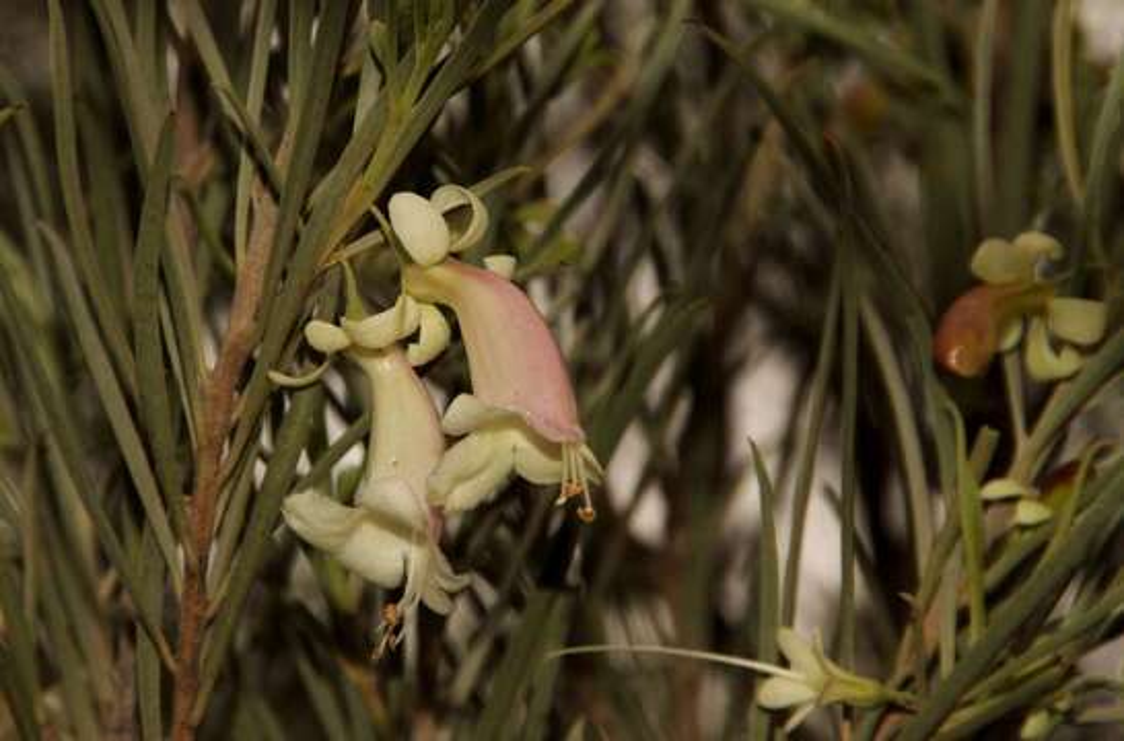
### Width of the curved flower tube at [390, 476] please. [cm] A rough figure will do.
1 centimeter

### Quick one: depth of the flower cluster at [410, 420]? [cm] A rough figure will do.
20 centimeters

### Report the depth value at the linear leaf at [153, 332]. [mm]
201 millimeters

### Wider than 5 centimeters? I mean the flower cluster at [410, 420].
no

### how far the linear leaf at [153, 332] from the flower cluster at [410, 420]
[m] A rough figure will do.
0.02 meters

